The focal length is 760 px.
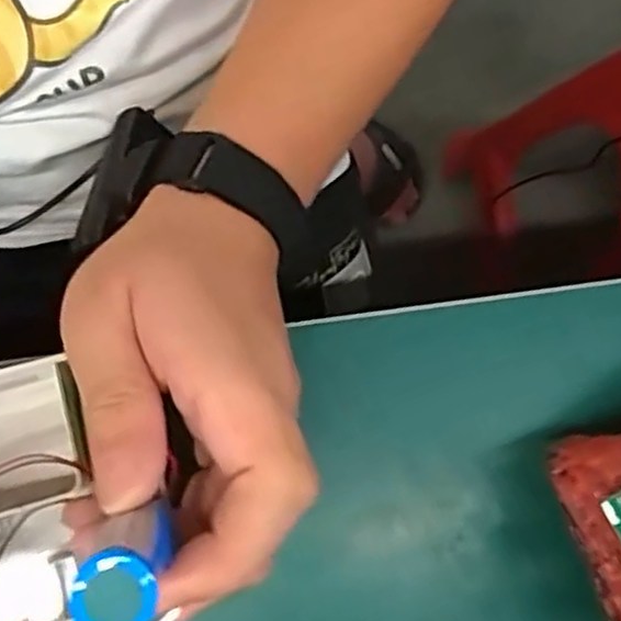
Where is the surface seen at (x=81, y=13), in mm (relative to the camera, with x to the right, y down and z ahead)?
(-104, -134, 327)

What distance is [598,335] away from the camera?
0.357m

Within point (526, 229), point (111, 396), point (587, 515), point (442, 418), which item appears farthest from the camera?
point (526, 229)

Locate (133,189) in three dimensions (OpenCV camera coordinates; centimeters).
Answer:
(-7.2, -5.0, 30.4)

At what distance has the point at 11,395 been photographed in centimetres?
29.7

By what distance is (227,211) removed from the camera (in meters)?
0.284

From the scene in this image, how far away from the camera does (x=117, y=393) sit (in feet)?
0.731

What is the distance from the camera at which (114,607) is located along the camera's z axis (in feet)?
0.546

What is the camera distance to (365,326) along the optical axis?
1.153 feet

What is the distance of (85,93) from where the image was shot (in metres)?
0.353

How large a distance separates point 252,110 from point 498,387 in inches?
6.58

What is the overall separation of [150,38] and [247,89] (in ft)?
0.192

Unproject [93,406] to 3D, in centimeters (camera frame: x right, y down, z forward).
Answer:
(-6.4, 2.8, 22.5)

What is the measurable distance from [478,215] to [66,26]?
2.583ft

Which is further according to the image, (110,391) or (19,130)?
(19,130)

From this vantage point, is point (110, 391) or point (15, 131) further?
point (15, 131)

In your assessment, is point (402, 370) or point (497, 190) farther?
point (497, 190)

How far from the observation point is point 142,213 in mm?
288

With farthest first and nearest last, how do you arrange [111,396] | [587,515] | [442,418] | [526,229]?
[526,229]
[442,418]
[587,515]
[111,396]

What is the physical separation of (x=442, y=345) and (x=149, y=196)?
0.498ft

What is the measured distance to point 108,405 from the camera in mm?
222

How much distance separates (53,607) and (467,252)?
797 mm

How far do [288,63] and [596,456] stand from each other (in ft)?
0.679
